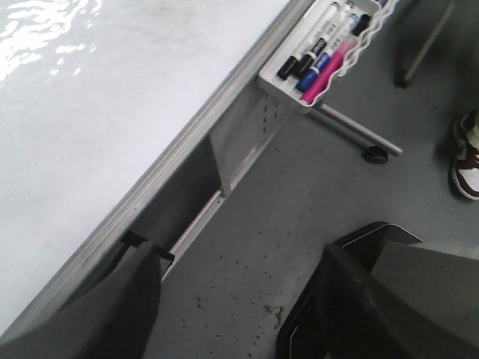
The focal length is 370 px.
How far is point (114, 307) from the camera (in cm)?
7.6
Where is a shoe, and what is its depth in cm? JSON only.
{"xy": [467, 150], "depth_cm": 109.1}
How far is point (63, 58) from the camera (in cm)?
23.1
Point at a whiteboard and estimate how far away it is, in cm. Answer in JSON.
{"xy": [90, 112], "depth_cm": 24.8}
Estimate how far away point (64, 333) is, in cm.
6.6
